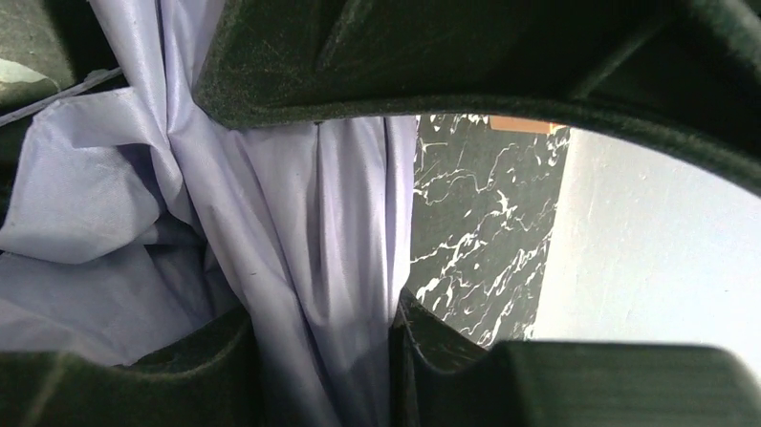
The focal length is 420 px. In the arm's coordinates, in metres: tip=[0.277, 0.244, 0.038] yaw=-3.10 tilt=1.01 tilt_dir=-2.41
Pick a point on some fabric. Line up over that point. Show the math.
Fabric: at (289, 195)
Spot straight below the gripper: (283, 265)
Gap right in the picture ≈ -0.042 m
Gap up in the picture ≈ 0.042 m
Picture right, in the arm's axes = (cos(yaw), sin(yaw)) = (cos(-3.10), sin(-3.10)) = (-0.999, -0.042)
Picture up, in the arm's axes = (-sin(yaw), cos(yaw)) = (0.042, -0.999)
Move = gap right × picture right + gap up × picture up = -0.042 × (-0.999, -0.042) + 0.042 × (0.042, -0.999) = (0.044, -0.040) m
Goal = tip + move = (0.277, 0.244) + (0.044, -0.040) = (0.321, 0.204) m
Length of the move = √(0.044² + (-0.040)²) = 0.059 m
Lined up to begin with (within 0.02 m)? 0.059 ≥ 0.02, so no
